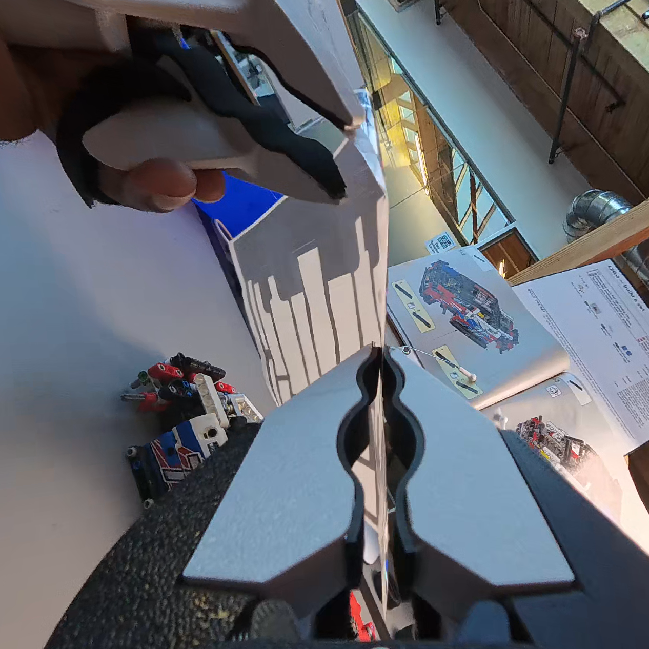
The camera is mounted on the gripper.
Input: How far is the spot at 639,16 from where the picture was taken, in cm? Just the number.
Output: 297.3
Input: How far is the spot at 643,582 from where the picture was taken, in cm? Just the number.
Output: 5.2
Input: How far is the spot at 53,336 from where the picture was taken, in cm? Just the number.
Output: 26.0
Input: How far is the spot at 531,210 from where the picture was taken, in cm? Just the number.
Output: 413.6
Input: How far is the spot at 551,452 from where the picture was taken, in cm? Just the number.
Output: 45.6
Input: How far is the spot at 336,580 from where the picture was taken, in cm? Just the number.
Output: 6.7
